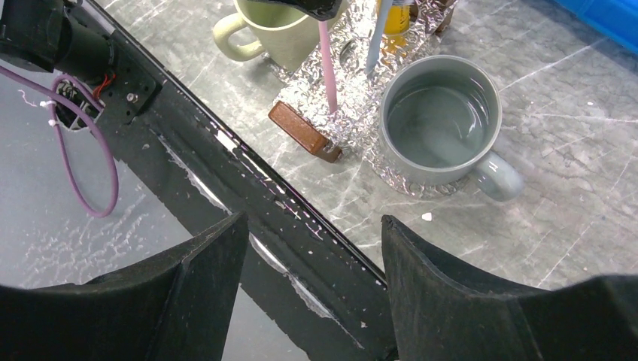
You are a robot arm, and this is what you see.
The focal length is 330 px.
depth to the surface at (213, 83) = 0.399 metres
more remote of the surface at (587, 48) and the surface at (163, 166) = The surface at (163, 166)
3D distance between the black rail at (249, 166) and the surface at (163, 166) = 0.115 metres
